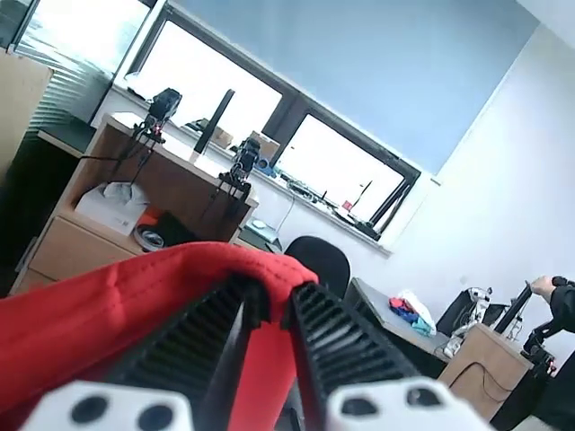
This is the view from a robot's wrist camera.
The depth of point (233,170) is 136.0 cm.
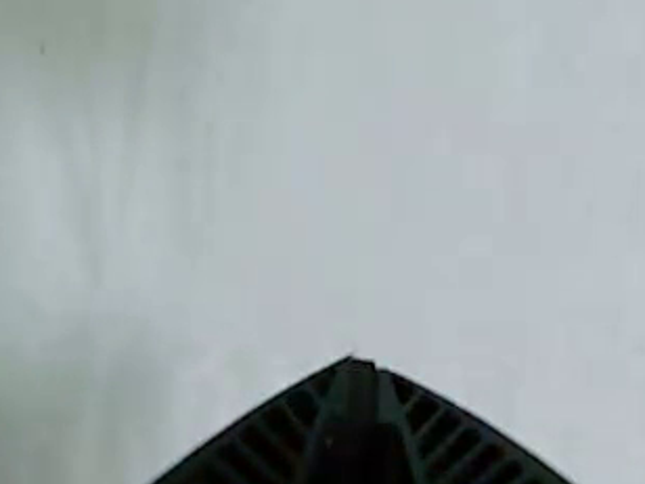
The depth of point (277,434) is 11.5 cm.
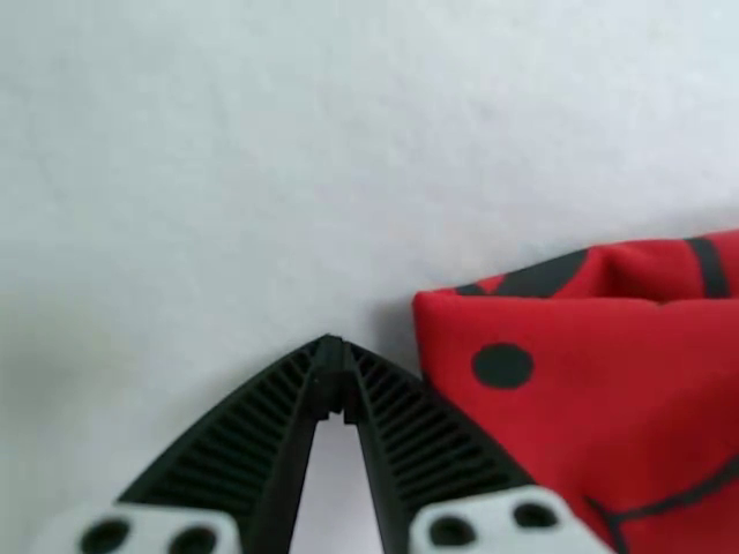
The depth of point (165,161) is 11.6 cm.
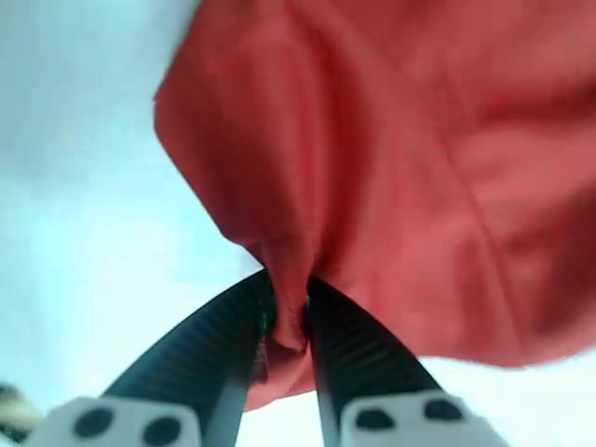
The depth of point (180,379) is 8.5 cm.
